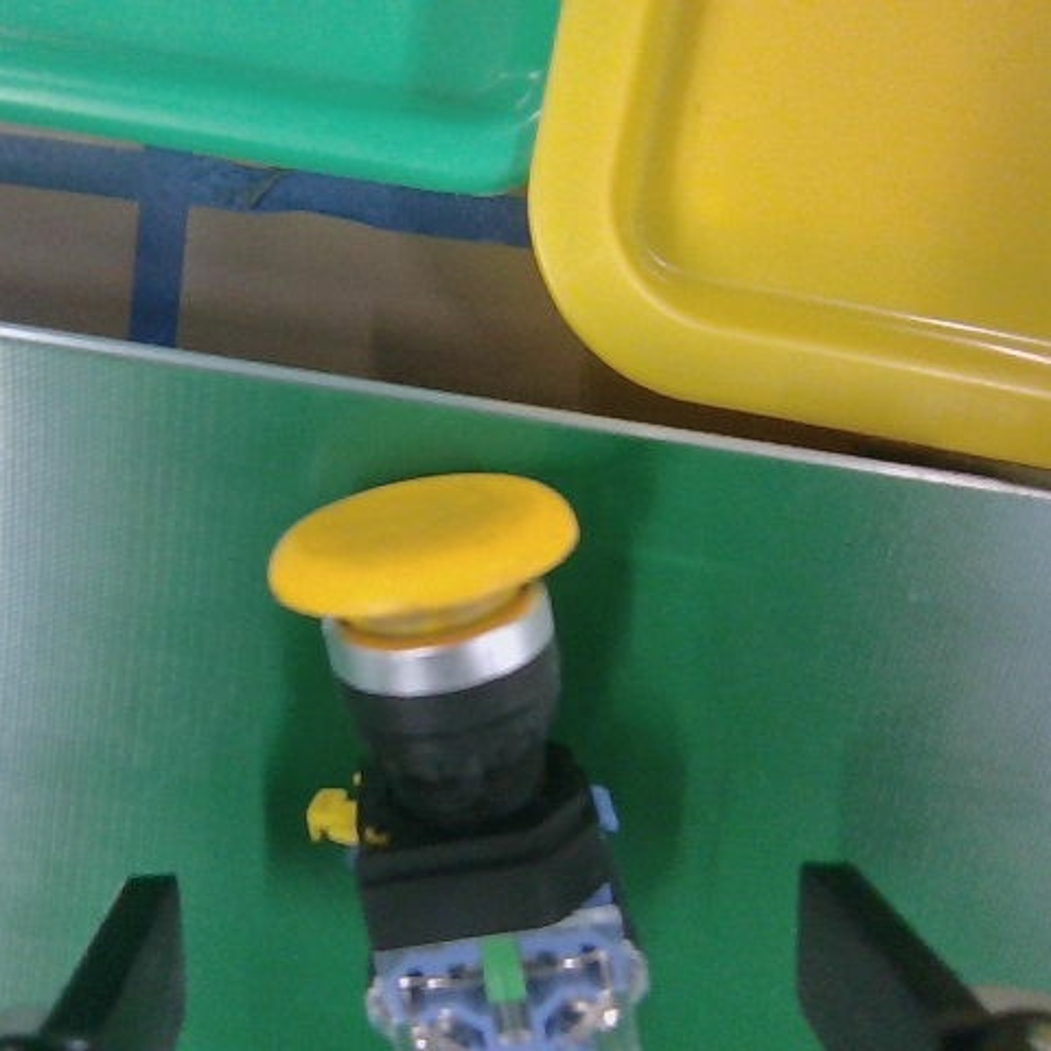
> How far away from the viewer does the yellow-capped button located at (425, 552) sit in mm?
130
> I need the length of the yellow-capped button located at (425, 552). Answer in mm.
41
